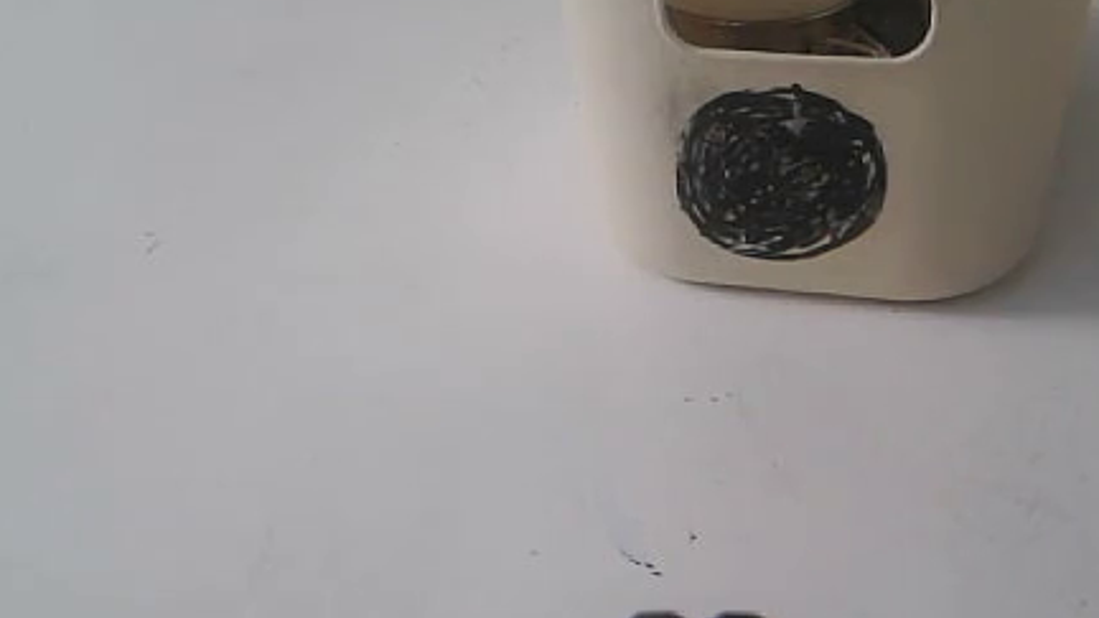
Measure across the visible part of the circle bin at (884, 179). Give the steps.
Physical size ≈ 15.2 cm
Edge pixels: (573, 58), (1077, 58)
Size in pixels = 1077 - 573 = 504 px
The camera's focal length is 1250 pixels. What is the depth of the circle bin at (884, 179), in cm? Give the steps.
Distance = focal length × physical size / size in pixels = 1250 × 15.2 / 504 = 37.7 cm
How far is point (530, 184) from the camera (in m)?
0.499
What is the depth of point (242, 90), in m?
0.578
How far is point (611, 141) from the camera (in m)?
0.405
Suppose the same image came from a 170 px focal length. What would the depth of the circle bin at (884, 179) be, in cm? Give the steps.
Distance = focal length × physical size / size in pixels = 170 × 15.2 / 504 = 5.1 cm
